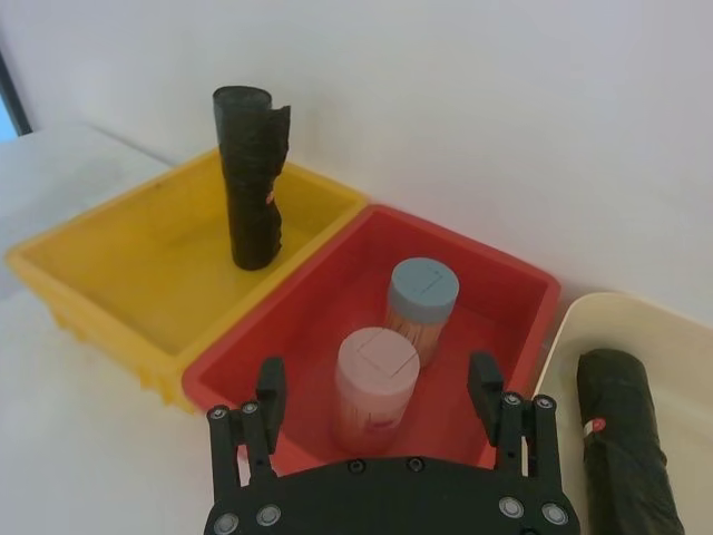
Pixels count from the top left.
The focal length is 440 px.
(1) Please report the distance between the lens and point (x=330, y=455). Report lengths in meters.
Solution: Roughly 0.300 meters from the viewpoint.
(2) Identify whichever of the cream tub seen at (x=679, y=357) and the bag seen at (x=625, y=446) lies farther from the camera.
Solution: It's the cream tub.
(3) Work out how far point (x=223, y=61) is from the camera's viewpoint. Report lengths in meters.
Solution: It's 0.433 meters away.
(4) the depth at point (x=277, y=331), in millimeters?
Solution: I'd say 320 millimeters.
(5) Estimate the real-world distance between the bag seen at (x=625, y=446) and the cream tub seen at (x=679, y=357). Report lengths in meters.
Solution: It comes to 0.098 meters.
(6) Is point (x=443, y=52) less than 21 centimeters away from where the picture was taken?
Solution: No
